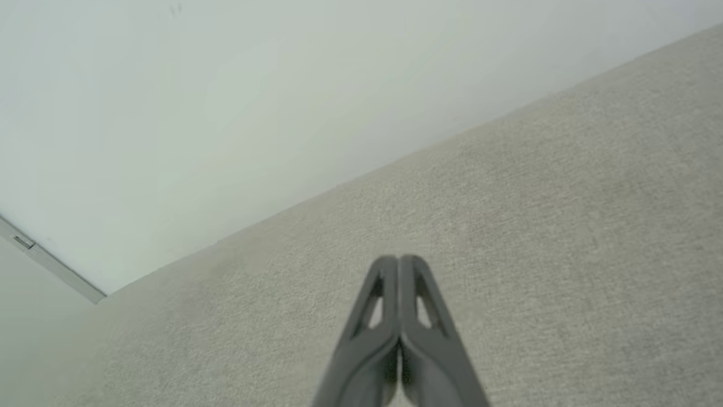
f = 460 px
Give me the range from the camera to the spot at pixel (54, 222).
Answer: 98.2 cm
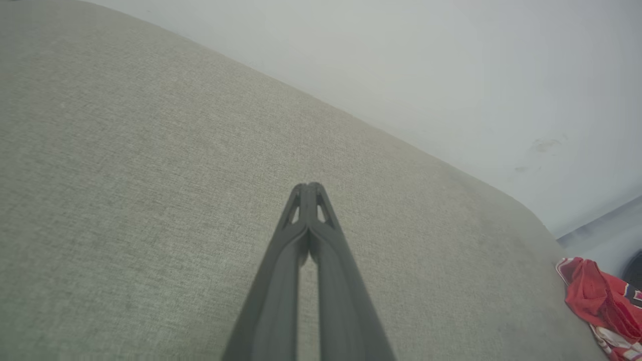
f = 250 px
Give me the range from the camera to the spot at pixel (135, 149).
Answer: 20.7 cm
